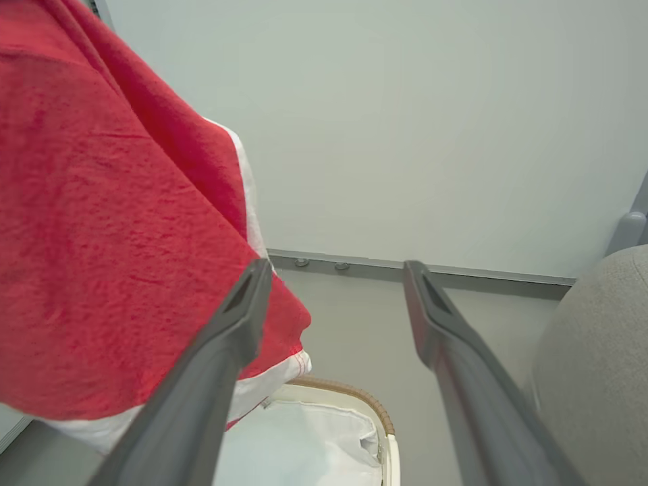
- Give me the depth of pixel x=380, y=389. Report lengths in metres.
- 0.581 metres
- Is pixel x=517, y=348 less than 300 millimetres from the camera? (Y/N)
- N
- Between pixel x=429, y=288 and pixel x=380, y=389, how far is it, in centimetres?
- 55.0 centimetres
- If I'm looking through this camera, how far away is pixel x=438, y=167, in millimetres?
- 602 millimetres
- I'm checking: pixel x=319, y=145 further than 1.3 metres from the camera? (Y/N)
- N
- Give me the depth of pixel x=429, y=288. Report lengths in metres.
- 0.094 metres
